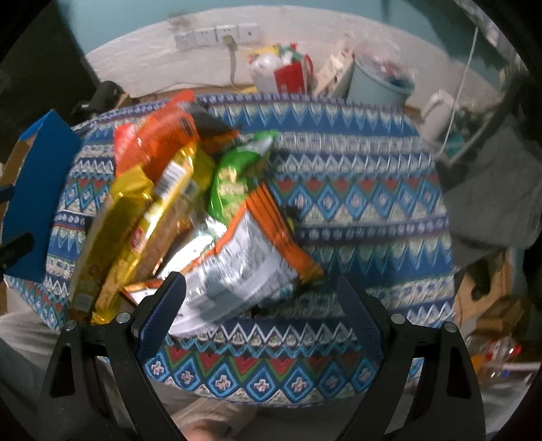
Side to side, the width of the green bag is about 2 in.
